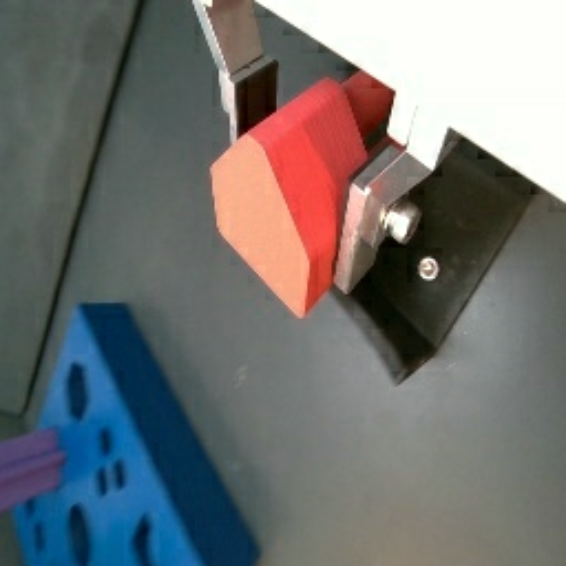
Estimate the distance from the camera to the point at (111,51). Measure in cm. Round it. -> 36 cm
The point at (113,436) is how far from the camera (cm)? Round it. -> 28 cm
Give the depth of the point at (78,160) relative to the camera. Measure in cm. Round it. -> 39 cm
